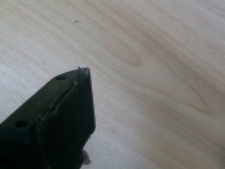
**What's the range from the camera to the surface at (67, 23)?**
174 millimeters

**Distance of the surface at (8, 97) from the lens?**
182 millimeters

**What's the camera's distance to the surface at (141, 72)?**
166 millimeters

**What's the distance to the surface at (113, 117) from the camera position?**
170 millimeters

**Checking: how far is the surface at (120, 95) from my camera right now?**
169 millimeters

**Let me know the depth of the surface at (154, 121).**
165 millimeters

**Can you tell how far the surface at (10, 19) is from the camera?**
181 millimeters

